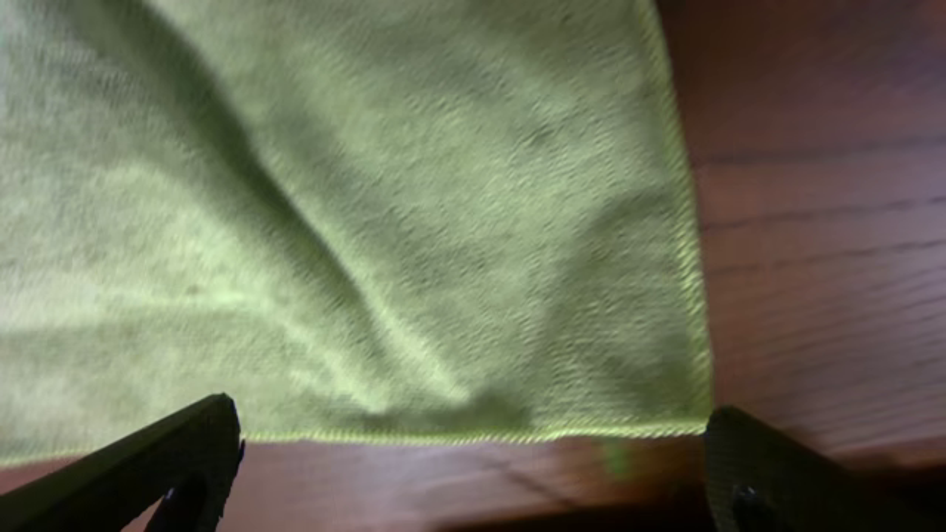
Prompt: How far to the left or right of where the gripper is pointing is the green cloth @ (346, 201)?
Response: left by 38 mm

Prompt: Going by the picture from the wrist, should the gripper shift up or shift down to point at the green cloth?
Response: up

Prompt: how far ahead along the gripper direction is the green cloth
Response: 71 mm

